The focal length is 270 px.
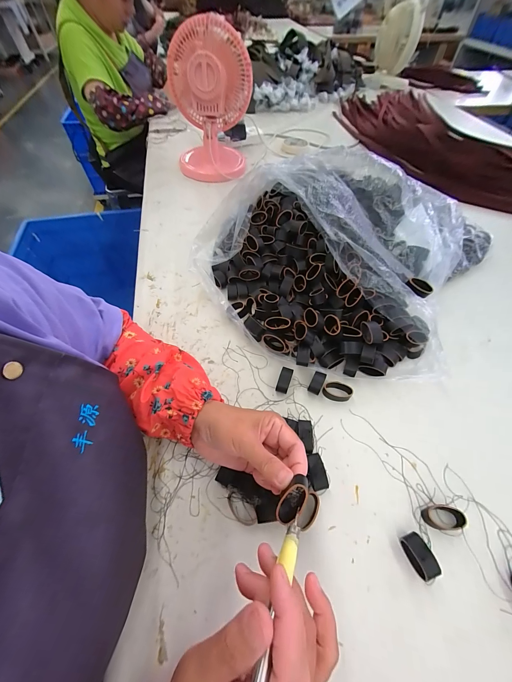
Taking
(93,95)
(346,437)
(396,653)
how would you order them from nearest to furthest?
1. (396,653)
2. (346,437)
3. (93,95)

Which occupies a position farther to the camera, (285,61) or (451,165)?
(285,61)

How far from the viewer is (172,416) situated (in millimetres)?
297

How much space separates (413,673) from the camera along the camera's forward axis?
23.8 cm

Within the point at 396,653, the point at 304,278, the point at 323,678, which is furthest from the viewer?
the point at 304,278

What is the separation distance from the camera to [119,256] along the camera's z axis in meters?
1.23

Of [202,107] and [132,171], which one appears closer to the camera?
[202,107]

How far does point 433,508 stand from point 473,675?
0.412 feet

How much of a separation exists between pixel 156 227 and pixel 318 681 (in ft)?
2.32

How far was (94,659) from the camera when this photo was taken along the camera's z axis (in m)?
0.20

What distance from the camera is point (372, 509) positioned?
31.4cm

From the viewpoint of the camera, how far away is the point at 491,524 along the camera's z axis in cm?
30.2

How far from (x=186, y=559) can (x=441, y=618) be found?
25.5 cm

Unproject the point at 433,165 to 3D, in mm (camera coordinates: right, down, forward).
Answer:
(495, -490, 749)

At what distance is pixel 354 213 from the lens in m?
0.46

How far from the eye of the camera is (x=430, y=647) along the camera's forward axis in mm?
246

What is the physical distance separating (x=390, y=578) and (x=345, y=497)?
0.08 meters

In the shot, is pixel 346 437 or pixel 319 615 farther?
pixel 346 437

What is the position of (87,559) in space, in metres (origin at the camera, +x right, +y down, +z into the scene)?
(-0.126, 0.164, 0.201)

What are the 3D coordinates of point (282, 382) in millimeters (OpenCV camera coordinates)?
(38, 60, 387)

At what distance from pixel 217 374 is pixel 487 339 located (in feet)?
1.48

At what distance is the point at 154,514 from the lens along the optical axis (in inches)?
11.97

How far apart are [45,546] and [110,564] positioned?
0.224 feet
